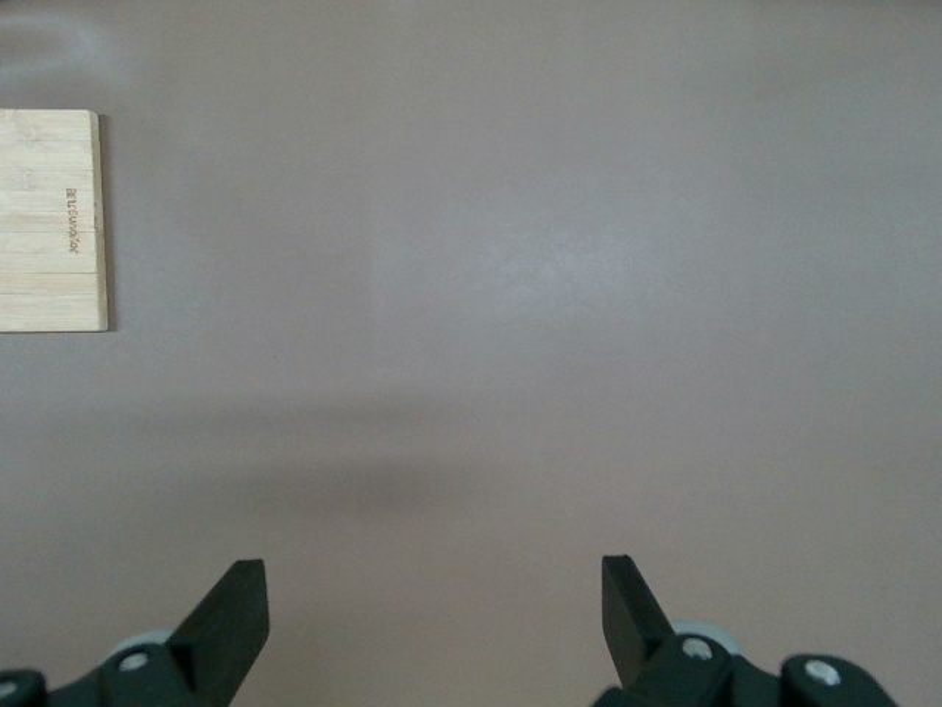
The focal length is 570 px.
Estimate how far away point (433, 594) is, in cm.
66.5
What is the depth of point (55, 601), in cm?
65.5
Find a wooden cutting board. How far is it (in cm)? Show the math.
Pixel: (53, 287)
Endpoints: (53, 111), (53, 330)
Span in the image = 330 − 111 = 219 px
Real span ≈ 23.6 cm
Depth = focal length × real span / span in the image = 570 × 23.6 / 219 = 61.4 cm
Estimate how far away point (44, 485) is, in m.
0.647
